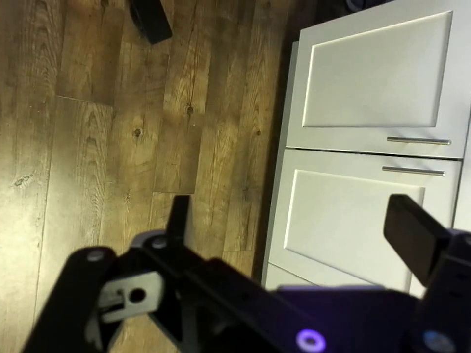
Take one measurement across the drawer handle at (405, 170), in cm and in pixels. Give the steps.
Actual size ~ 15.3 cm
Edge pixels: (382, 169), (445, 174)
Size in the image = sqrt((445 - 382)**2 + (174 - 169)**2) = 63 px
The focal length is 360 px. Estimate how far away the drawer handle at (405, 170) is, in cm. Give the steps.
Distance = focal length * actual size / size in the image = 360 * 15.3 / 63 = 87.4 cm
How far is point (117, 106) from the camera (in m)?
1.07
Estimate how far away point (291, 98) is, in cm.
135.6
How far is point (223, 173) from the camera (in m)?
1.31
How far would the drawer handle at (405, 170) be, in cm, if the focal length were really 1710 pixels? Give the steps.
Distance = focal length * actual size / size in the image = 1710 * 15.3 / 63 = 415.3 cm
